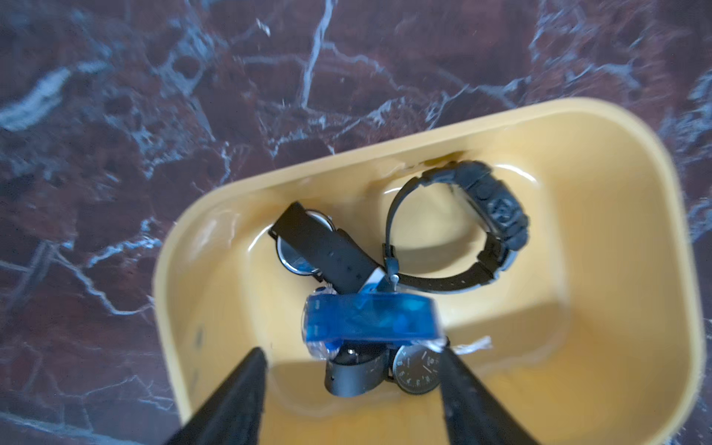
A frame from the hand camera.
Q: distance between the surface at 261,283 and the surface at 599,287, in m? Leave out the unit.
0.217
the depth at the surface at 448,290, in m? Leave out the unit.
0.155
Any idea how far the surface at 405,392 is from the surface at 563,281, in m? Leave out the unit.
0.133
how far apart the surface at 448,290 and the surface at 302,65
In m, please. Leave out the unit.
0.172
Depth of the surface at 563,281 from the viewer, in m? Leave out the unit.
0.173
What's the distance from my viewpoint to the surface at 344,26, in m? Leave out the unit.
0.173
